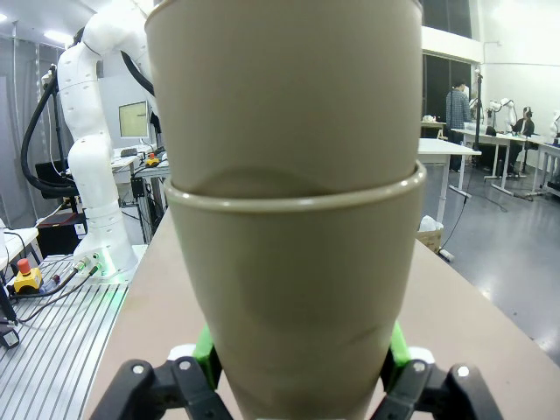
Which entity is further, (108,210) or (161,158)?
(161,158)

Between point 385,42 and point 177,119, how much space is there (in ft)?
0.149

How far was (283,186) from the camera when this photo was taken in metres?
0.061

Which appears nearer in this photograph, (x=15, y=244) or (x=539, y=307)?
(x=15, y=244)

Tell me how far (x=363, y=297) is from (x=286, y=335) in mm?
21

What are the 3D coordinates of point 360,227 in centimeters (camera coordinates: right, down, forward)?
(1.7, 0.2, 6.3)

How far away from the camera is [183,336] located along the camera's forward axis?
415mm

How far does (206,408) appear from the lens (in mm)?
74

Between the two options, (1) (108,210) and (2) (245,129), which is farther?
(1) (108,210)

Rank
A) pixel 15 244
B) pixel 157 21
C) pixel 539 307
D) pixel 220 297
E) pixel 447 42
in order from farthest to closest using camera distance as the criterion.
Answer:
pixel 447 42, pixel 539 307, pixel 15 244, pixel 220 297, pixel 157 21

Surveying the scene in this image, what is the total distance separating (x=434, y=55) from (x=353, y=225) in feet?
20.353

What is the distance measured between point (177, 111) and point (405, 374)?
0.098 m

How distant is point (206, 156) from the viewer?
0.062 m

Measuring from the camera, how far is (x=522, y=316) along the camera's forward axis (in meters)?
1.549

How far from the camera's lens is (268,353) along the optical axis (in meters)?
0.080

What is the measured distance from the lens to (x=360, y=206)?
0.061 metres

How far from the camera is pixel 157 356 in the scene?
37.5cm

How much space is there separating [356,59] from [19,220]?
4.592 meters

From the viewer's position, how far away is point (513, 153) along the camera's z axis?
399.8 cm

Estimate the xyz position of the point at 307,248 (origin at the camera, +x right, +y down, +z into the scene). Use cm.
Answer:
(0.6, 0.6, 6.4)

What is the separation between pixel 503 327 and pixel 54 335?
0.892m

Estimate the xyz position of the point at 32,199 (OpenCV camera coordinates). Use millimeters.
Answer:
(-3405, -266, 3388)

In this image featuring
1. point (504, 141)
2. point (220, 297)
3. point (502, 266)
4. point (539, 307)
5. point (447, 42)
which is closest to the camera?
point (220, 297)
